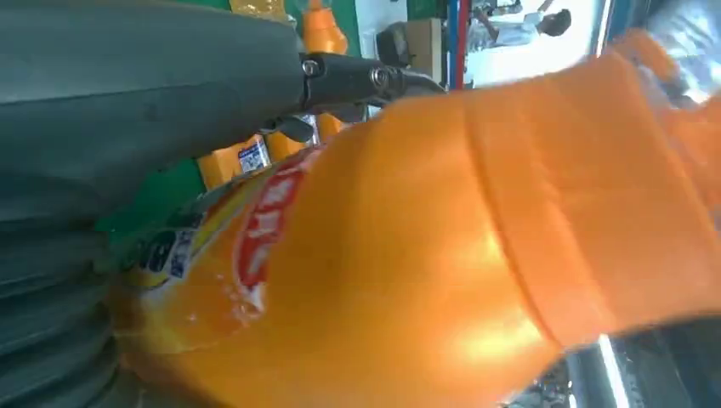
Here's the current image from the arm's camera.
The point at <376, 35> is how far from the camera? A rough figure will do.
87 cm

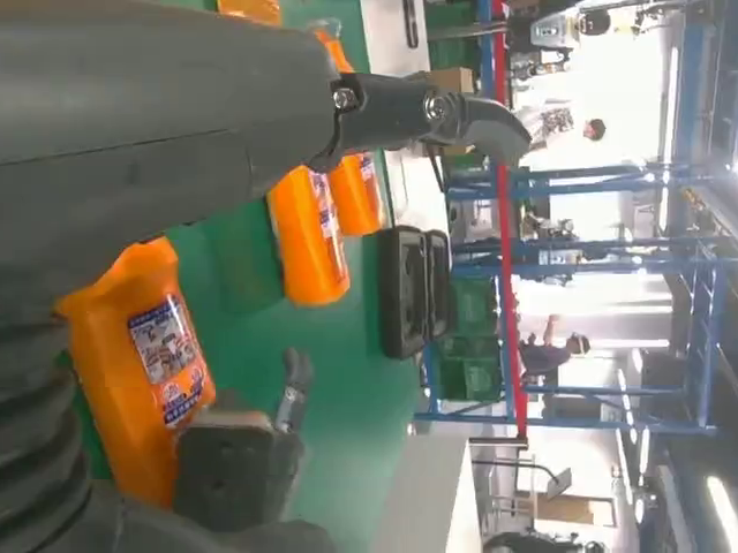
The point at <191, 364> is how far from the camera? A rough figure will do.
36 cm

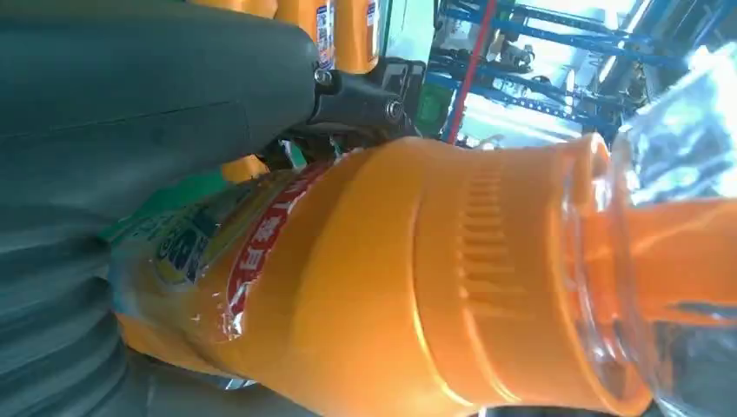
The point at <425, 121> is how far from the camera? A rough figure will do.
269 cm

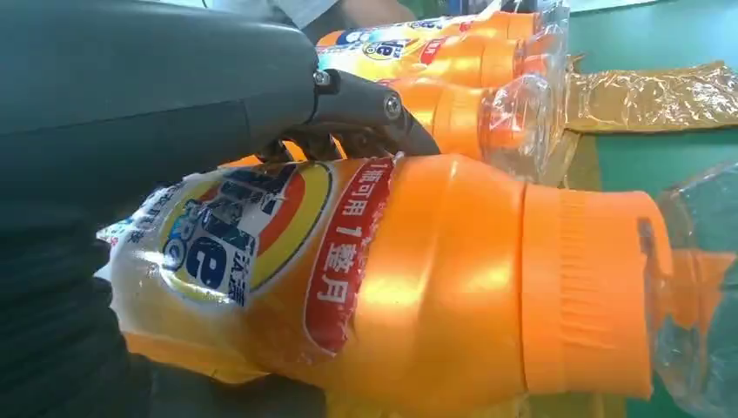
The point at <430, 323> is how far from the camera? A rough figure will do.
10 cm

